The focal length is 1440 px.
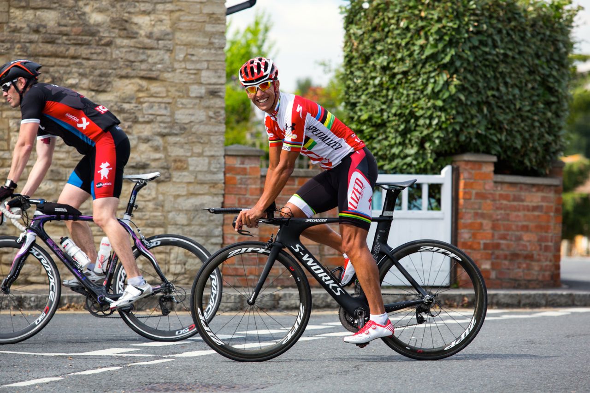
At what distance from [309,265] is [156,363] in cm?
125

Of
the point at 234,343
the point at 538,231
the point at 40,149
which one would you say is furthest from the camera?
the point at 538,231

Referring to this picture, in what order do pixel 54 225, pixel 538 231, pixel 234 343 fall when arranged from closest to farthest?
pixel 234 343, pixel 54 225, pixel 538 231

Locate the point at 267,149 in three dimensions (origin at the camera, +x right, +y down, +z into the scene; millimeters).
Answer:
(-941, -1586, 48406)

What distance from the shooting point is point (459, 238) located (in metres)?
19.1

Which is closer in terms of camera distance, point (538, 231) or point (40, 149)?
point (40, 149)

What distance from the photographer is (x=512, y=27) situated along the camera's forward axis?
1975 centimetres

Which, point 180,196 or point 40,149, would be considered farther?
point 180,196

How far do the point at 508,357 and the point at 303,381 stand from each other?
2259 mm

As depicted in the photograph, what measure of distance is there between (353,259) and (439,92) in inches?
385

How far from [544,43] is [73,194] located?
10.4m

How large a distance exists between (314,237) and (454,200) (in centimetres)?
926

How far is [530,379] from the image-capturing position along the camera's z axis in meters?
8.78

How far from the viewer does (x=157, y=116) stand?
18.7 m

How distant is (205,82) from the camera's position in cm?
1886

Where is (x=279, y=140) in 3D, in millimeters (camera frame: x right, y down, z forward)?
(-111, -389, 10008)

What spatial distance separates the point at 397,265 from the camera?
1001 cm

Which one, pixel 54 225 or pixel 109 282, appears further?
pixel 54 225

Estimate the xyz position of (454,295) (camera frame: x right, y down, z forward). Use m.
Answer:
(1.83, 1.14, 16.52)

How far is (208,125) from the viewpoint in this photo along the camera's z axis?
18.8m

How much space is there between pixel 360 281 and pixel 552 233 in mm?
10798

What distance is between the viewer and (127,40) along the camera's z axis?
18578 millimetres

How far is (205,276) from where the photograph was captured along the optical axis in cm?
948
